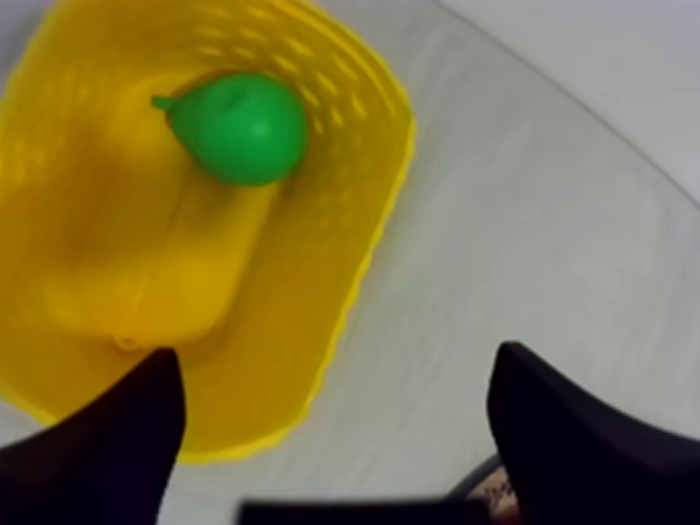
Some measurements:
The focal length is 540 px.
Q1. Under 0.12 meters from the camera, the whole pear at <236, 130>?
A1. No.

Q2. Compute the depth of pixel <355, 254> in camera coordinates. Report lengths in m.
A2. 0.254 meters.

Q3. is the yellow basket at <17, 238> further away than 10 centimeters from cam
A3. Yes.

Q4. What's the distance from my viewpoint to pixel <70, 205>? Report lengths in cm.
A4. 28.6 centimeters.

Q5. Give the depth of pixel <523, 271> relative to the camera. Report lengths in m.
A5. 0.411 meters.

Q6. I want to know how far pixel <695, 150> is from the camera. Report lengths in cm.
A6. 41.3 centimeters.

